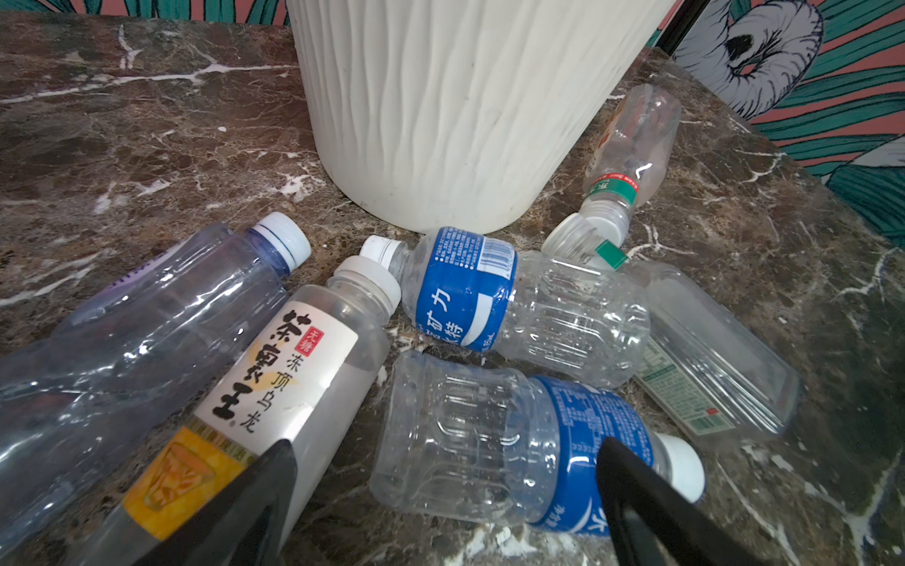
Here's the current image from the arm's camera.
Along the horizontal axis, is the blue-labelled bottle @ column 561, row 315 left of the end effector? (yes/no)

No.

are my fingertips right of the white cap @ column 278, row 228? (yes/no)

Yes.

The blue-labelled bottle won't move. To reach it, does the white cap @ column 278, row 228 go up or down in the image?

Down.

